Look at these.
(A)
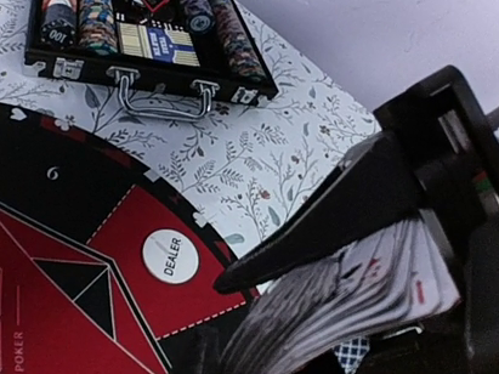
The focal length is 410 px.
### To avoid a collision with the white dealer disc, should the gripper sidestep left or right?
Right

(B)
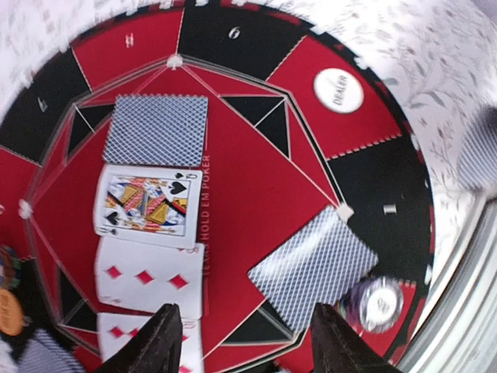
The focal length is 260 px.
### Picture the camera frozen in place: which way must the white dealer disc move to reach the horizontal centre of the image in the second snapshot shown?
Left

